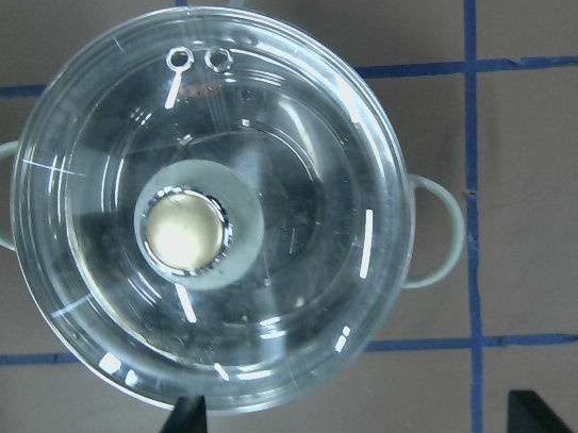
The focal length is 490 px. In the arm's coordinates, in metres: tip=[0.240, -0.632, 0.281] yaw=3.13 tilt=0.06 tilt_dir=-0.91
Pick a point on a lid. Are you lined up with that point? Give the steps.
Lid: at (212, 206)
Spot straight below the gripper: (346, 306)
Error right in the picture ≈ -0.065 m
Error up in the picture ≈ 0.065 m
Picture right, in the arm's axes = (cos(yaw), sin(yaw)) = (cos(3.13), sin(3.13)) = (-1.000, 0.012)
Picture up, in the arm's axes = (-sin(yaw), cos(yaw)) = (-0.012, -1.000)
Move = error right * picture right + error up * picture up = -0.065 * (-1.000, 0.012) + 0.065 * (-0.012, -1.000) = (0.064, -0.066) m
Goal = tip + move = (0.240, -0.632) + (0.064, -0.066) = (0.304, -0.698) m
Distance to move = sqrt(0.064^2 + (-0.066)^2) = 0.092 m
Lined up (within 0.02 m)? 0.092 >= 0.02, so no
